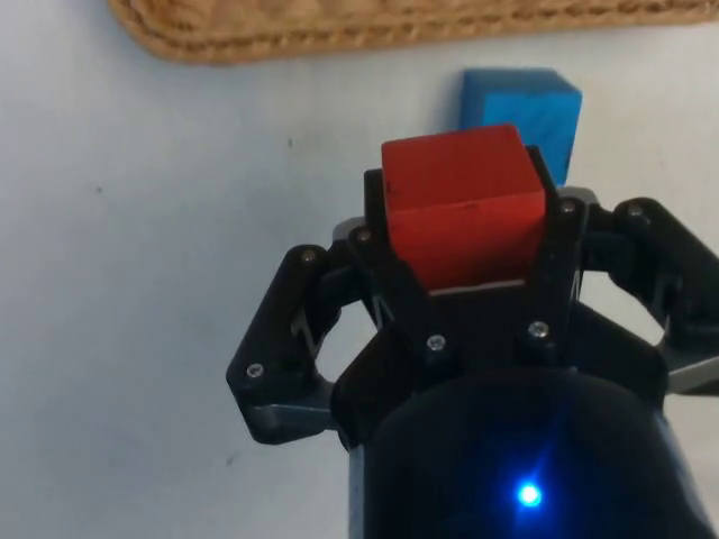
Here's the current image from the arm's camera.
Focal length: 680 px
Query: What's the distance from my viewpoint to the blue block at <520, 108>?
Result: 336 millimetres
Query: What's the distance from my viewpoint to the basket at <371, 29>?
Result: 298 millimetres
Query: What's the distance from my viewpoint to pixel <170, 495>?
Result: 520 millimetres
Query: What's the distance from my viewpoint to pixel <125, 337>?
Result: 445 millimetres
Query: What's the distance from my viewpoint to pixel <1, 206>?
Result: 393 millimetres
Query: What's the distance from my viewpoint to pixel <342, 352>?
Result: 463 millimetres
